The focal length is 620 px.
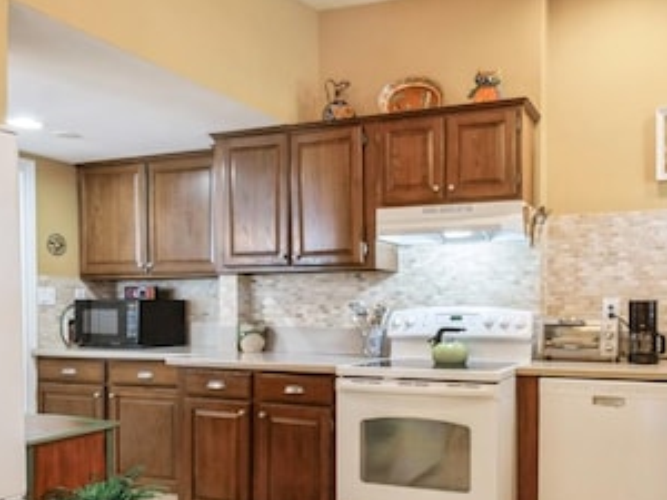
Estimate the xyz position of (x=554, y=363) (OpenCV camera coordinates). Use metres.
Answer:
(1.05, 0.53, 2.77)

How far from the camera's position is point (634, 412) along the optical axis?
7.84ft

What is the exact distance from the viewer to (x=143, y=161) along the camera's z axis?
4669 millimetres

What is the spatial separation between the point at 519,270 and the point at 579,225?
403 millimetres

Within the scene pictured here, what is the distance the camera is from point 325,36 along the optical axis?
3.92 m

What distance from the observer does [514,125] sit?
118 inches

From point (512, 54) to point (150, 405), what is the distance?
9.48 feet

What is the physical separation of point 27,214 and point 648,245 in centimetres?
393

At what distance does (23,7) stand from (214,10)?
3.33 ft

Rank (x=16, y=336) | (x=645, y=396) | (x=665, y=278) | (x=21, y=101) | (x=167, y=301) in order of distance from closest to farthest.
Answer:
(x=16, y=336) < (x=645, y=396) < (x=665, y=278) < (x=21, y=101) < (x=167, y=301)

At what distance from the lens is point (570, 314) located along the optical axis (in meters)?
3.12

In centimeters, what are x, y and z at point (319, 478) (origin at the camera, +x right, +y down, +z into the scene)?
(-6, 111, 295)

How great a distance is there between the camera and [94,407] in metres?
4.08

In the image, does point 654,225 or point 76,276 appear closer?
point 654,225

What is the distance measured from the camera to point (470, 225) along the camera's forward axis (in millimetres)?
2971

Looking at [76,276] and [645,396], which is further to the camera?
[76,276]

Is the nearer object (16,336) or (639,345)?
(16,336)

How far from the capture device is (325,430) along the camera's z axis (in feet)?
9.69

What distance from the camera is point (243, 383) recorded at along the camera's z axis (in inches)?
127

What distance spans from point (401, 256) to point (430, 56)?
3.65ft

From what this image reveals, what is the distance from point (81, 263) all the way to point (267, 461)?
249cm

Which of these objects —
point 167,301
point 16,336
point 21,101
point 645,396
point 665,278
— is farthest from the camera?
point 167,301

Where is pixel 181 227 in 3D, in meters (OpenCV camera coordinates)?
(-0.97, -0.12, 4.45)
